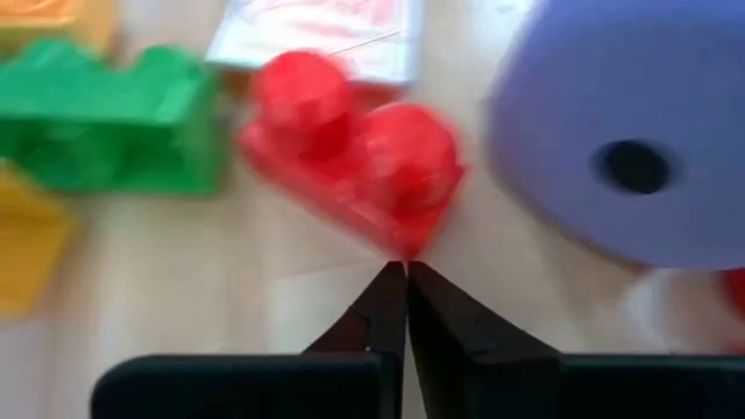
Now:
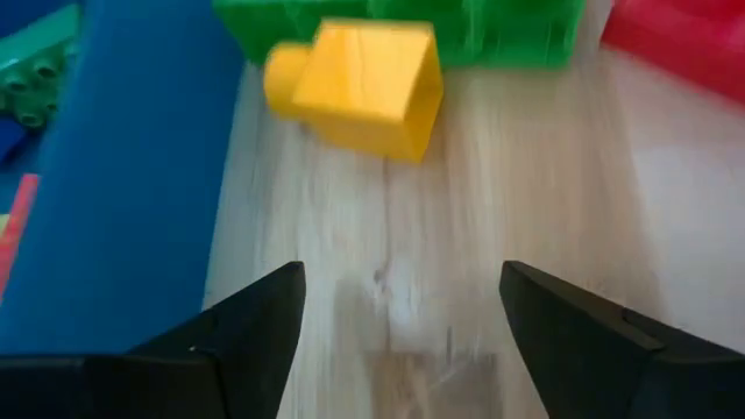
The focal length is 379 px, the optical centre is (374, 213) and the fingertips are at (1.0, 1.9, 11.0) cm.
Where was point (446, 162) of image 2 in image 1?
[66, 302]
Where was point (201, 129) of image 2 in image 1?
out of view
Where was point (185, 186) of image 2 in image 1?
out of view
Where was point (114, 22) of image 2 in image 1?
out of view
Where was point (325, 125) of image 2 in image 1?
out of view
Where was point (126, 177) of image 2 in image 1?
out of view
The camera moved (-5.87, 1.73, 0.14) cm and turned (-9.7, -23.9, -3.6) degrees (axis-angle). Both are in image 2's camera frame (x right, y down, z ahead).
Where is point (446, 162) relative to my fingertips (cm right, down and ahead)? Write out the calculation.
In image 1: (66, 302)
Lens distortion: small
Without the rotation = (66, 302) rotated by (9.7, 23.9, 3.6) degrees = (272, 214)
Disparity in x = 272 − 446 = -174 px
Pixels from centre = 272 − 374 = -102 px
Depth = (focal length × move right − pixels from centre × move ahead) ÷ disparity = (379 × (-5.87) − (-102) × 0.14) ÷ (-174) = (-2224.73 − (-14.28)) ÷ (-174) = -2210.45 ÷ (-174) = 12.7 cm
Right of the camera = (x − centre x) × depth ÷ focal length = (446 − 374) × 12.7 ÷ 379 = 2.4 cm
Down from the camera = (y − centre y) × depth ÷ focal length = (162 − 213) × 12.7 ÷ 379 = -1.7 cm
Offset = (right, down, depth) − fingertips = (2.4, -1.7, 12.7) − (1.0, 1.9, 11.0) = (1.4, -3.6, 1.7) cm
Between the fingers? no
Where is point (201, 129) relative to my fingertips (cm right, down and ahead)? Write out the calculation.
In image 1: out of view, so can't triangulate
Estimated depth ≈ 14.0 cm
Right of the camera = (x − centre x) × depth ÷ focal length = (201 − 374) × 14.0 ÷ 379 = -6.4 cm
Down from the camera = (y − centre y) × depth ÷ focal length = (129 − 213) × 14.0 ÷ 379 = -3.1 cm
Offset = (right, down, depth) − fingertips = (-6.4, -3.1, 14.0) − (1.0, 1.9, 11.0) = (-7.4, -5.0, 3.0) cm
Between the fingers? no
